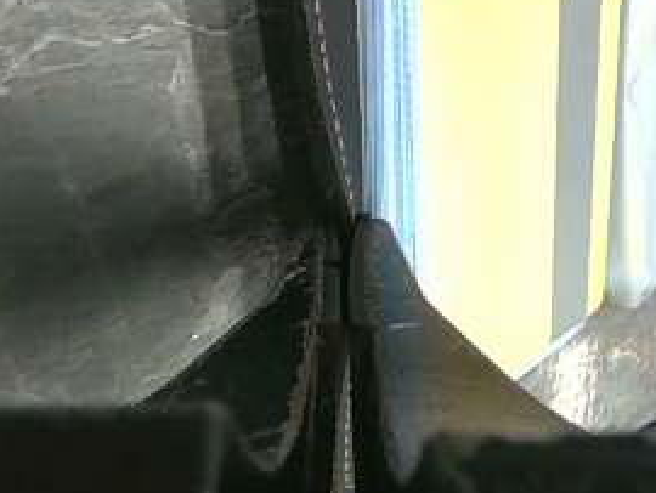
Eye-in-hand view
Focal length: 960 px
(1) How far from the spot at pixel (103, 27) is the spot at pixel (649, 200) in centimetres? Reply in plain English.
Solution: The distance from the spot at pixel (649, 200) to the spot at pixel (103, 27) is 13.1 centimeters.
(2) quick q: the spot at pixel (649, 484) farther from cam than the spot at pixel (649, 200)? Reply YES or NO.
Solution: NO
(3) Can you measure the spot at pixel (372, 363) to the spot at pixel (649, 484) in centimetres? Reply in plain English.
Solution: The 3D distance between the spot at pixel (372, 363) and the spot at pixel (649, 484) comes to 6.1 centimeters.
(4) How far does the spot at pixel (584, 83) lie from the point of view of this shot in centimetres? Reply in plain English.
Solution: In this image, the depth of the spot at pixel (584, 83) is roughly 17.5 centimeters.
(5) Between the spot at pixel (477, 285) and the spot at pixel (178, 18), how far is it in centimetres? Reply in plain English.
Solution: The spot at pixel (178, 18) and the spot at pixel (477, 285) are 7.7 centimeters apart.
